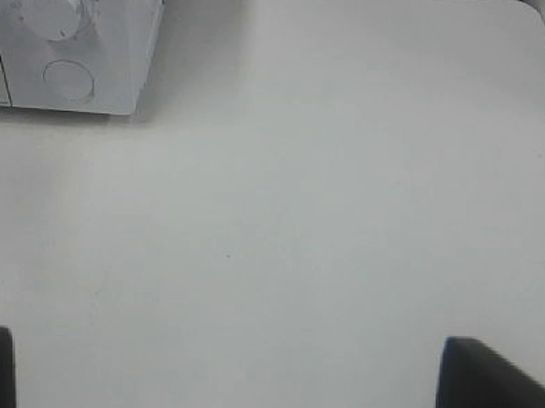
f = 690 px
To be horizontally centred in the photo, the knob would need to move right.
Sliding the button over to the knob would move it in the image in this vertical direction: up.
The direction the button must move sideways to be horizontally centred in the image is right.
